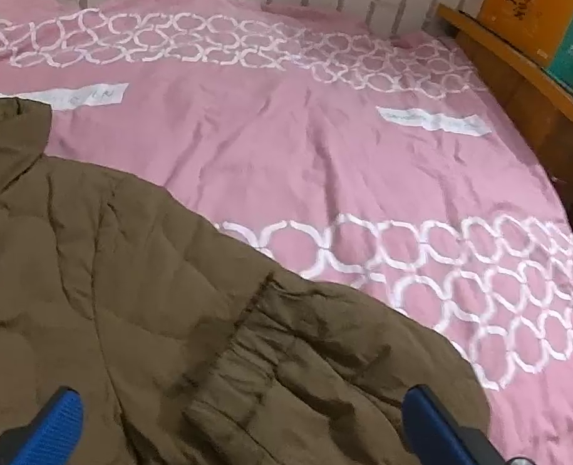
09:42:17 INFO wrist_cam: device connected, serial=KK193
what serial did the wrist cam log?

The wrist cam logged serial KK193.

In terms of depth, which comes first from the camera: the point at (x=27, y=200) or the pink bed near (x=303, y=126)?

point at (x=27, y=200)

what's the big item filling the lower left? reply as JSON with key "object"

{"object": "brown garment"}

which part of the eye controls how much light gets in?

The iris

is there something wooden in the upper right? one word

Yes

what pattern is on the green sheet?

The sheet is pink, not green, and it has white ring-like shapes on it.

